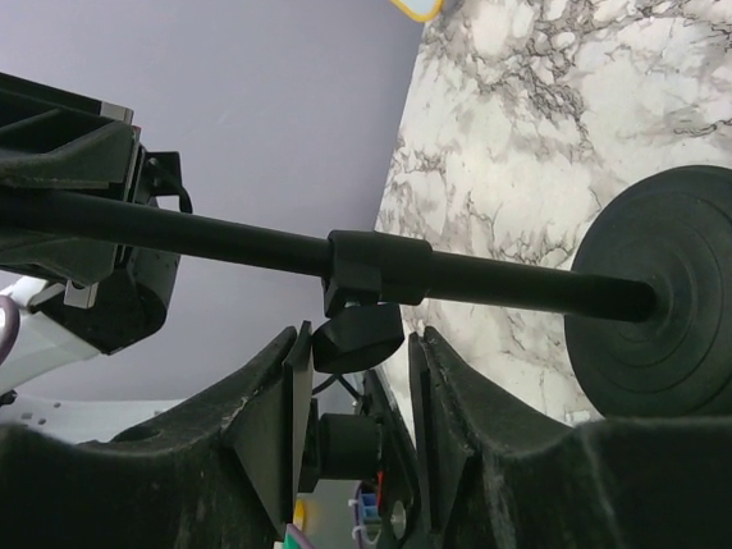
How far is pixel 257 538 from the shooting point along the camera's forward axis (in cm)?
8.9

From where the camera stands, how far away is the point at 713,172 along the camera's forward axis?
0.550 ft

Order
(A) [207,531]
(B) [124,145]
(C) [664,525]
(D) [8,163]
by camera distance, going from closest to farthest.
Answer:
(C) [664,525] < (A) [207,531] < (D) [8,163] < (B) [124,145]

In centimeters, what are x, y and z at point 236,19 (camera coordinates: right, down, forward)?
(-15.2, -29.8, 58.6)

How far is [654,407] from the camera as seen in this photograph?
178 mm

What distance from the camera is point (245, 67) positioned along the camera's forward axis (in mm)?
607

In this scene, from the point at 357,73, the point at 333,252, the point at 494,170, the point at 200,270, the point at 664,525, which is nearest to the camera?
the point at 664,525

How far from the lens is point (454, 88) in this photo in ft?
1.52

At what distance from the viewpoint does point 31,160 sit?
0.12 meters

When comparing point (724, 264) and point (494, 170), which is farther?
point (494, 170)

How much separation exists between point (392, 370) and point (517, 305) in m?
0.37

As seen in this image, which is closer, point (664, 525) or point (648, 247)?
point (664, 525)

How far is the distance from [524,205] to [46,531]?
0.32m

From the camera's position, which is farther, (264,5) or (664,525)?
(264,5)

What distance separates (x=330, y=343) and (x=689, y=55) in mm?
203

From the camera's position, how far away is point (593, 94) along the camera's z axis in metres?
0.27

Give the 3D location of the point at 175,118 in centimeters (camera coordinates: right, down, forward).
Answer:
(-23.3, -19.1, 61.9)

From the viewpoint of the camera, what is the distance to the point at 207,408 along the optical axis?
0.09 meters

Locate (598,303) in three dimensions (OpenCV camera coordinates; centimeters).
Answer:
(8.2, 1.0, 17.3)

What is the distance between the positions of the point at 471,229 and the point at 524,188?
0.07 meters

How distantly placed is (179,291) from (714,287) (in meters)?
0.67

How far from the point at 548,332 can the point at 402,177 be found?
1.101 feet

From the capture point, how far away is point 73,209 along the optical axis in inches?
5.12
